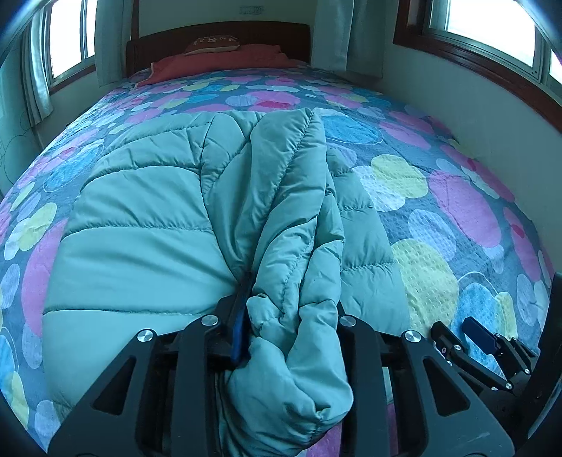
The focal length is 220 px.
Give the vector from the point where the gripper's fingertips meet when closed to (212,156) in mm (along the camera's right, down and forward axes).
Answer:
(-49, -86, 15)

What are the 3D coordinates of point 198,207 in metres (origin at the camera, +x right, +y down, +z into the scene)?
(-0.054, -0.013, 0.134)

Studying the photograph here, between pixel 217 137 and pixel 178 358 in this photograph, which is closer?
pixel 178 358

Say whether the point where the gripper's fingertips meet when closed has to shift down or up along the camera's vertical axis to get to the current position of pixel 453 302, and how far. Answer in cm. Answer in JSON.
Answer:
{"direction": "down", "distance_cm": 4.3}

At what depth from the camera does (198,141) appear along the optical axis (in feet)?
0.490

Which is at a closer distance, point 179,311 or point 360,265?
point 179,311

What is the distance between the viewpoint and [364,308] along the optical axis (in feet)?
0.381

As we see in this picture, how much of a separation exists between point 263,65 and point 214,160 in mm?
1246

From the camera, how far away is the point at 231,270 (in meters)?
0.121

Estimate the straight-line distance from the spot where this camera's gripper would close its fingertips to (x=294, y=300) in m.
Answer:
0.044

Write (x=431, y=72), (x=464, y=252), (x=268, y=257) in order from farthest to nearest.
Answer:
1. (x=431, y=72)
2. (x=464, y=252)
3. (x=268, y=257)

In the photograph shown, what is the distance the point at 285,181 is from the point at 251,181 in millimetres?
21

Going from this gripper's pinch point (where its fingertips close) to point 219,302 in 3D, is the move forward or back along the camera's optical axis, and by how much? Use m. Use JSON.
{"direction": "back", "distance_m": 0.040}

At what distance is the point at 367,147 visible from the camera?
0.344 meters

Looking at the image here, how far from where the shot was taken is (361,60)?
26.74 inches

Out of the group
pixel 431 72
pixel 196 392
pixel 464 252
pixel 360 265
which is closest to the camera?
pixel 196 392

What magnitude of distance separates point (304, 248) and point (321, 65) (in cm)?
88.1

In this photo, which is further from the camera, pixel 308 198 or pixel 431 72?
pixel 431 72

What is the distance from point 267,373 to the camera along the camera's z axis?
0.059 metres

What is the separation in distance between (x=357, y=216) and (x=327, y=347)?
0.112 m

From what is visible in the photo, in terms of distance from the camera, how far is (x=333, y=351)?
0.061 meters

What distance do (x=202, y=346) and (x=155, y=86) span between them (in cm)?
120.3

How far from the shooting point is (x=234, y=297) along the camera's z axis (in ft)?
0.309

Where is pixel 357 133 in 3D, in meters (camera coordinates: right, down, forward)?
(0.150, -0.186, 0.382)

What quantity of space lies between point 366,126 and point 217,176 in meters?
0.411

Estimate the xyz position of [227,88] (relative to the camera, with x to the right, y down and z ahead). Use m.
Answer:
(-0.177, -0.452, 0.588)

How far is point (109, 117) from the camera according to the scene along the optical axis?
19.38 inches
